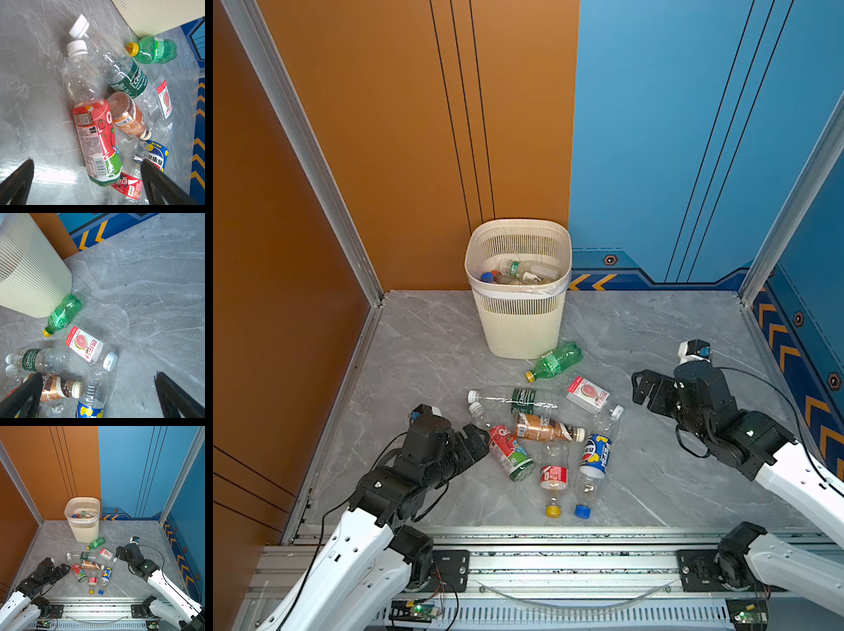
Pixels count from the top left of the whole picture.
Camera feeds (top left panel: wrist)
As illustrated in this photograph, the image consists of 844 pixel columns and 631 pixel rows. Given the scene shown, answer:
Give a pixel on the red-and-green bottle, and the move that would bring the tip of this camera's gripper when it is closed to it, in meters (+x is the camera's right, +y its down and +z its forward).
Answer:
(92,135), offset (-0.002, -0.005, 0.074)

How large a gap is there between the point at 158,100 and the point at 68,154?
0.259 metres

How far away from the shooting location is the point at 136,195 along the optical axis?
0.222m

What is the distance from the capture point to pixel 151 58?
302mm

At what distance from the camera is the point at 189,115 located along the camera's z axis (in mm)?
640

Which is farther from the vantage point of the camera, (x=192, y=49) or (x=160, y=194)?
(x=192, y=49)

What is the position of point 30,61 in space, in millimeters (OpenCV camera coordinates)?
(-106, -57, 156)

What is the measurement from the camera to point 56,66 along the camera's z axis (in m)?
0.182

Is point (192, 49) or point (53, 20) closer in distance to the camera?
point (53, 20)

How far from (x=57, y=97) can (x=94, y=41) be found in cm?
10.3

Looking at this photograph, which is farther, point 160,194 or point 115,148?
point 115,148

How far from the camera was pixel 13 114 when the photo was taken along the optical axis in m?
0.142

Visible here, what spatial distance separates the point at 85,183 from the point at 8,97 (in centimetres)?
19.5

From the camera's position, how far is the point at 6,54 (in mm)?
136

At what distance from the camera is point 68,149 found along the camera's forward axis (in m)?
0.197

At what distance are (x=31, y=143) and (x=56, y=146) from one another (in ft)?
0.129

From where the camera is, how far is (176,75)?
533 millimetres

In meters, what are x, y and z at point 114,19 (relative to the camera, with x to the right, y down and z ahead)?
(0.026, -0.184, 0.276)
